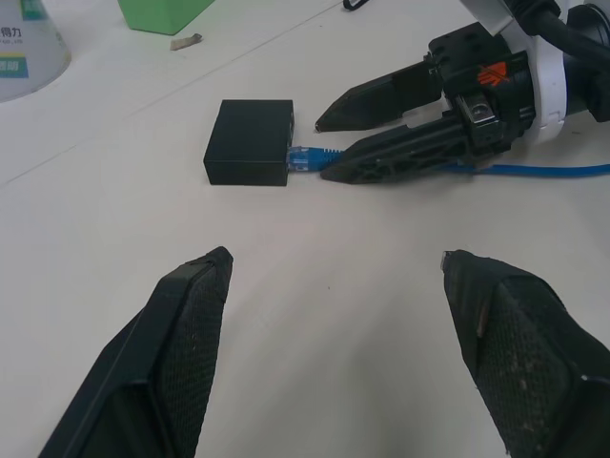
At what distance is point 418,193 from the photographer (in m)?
0.200

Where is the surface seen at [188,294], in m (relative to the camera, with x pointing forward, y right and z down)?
(0.074, -0.023, 0.013)

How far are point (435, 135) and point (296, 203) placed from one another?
7.7 cm

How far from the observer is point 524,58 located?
162 mm

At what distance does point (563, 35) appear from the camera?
13.7 centimetres

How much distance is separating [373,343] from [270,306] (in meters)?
0.047

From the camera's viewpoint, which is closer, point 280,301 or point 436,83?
point 280,301

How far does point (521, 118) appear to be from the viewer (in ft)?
0.557

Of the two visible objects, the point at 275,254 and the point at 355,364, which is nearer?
the point at 355,364

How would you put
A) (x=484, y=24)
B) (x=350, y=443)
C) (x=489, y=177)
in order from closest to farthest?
1. (x=350, y=443)
2. (x=484, y=24)
3. (x=489, y=177)

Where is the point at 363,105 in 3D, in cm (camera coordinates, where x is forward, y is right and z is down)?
(22.1, 3.4, -7.4)

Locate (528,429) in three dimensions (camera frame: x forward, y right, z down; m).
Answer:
(0.065, 0.039, 0.035)

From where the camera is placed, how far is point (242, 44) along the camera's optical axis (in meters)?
0.313

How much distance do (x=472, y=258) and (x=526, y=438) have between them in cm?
3.8

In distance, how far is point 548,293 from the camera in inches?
2.75

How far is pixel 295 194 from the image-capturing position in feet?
0.679

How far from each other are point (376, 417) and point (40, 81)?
1.080ft

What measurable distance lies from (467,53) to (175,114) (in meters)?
0.185

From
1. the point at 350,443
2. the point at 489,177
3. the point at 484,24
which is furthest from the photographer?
the point at 489,177

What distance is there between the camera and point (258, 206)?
0.204 m

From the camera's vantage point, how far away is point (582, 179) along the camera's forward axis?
0.659 feet

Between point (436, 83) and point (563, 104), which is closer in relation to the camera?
point (563, 104)

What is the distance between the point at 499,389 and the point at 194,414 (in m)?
0.060
